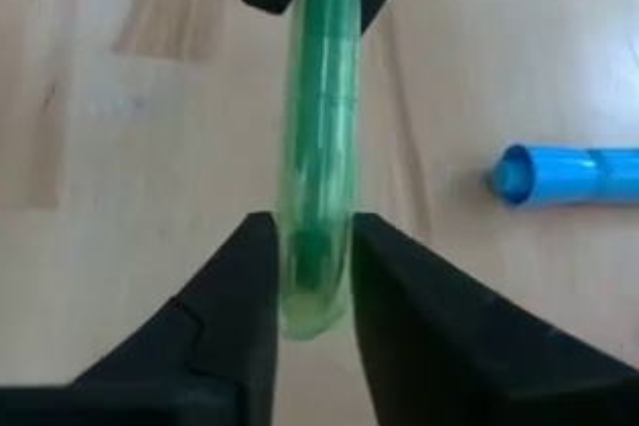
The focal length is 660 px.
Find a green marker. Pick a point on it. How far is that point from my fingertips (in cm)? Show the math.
Where the fingertips would meet: at (326, 247), depth ≈ 10.9 cm
Green marker: at (317, 171), depth ≈ 10.6 cm
Ahead = object depth − fingertip depth = 10.6 − 10.9 = -0.3 cm
Right of the fingertips ≈ -0.2 cm
Down from the fingertips ≈ -1.3 cm
Distance = √(ahead² + right² + down²) = √((-0.3)² + (-0.2)² + (-1.3)²) = 1.3 cm
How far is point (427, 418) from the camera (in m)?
0.074
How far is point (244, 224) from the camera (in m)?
0.100
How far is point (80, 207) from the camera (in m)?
0.171
